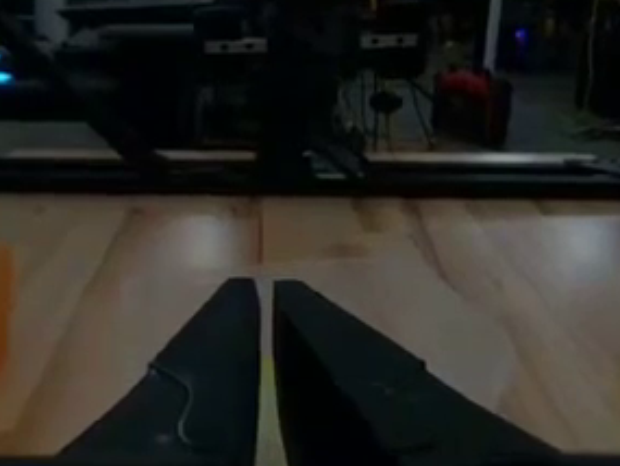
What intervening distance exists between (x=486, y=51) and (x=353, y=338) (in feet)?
18.02

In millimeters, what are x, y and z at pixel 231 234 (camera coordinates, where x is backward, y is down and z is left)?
(-660, 1, 74)

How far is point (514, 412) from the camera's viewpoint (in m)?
0.43

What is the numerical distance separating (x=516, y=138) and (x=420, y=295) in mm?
3910

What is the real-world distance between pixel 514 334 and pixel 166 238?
0.998 feet

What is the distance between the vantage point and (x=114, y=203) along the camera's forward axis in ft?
2.38

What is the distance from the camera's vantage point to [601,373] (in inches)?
18.62

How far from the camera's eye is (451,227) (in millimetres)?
699

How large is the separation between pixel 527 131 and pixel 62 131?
3.83 meters

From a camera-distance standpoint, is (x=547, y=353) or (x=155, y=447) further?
(x=547, y=353)

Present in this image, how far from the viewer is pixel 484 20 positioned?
17.209 ft

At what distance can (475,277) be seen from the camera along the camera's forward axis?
0.59 metres

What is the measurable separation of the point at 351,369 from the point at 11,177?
74.8cm

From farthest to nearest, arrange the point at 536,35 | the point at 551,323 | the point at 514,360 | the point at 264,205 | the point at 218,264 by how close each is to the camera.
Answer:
1. the point at 536,35
2. the point at 264,205
3. the point at 218,264
4. the point at 551,323
5. the point at 514,360

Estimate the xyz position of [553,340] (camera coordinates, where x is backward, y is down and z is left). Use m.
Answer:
(-0.507, 0.071, -0.160)

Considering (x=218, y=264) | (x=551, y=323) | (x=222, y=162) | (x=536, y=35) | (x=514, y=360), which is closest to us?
(x=514, y=360)

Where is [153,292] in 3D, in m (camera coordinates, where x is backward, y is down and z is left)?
(-0.535, 0.046, 0.120)

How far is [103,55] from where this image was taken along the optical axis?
102.1 cm

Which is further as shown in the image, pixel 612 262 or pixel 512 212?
pixel 512 212

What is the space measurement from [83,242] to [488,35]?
505.7 centimetres

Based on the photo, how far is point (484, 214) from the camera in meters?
0.74

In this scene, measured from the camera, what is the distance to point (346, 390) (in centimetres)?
7.5

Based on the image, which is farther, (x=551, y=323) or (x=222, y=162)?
(x=222, y=162)
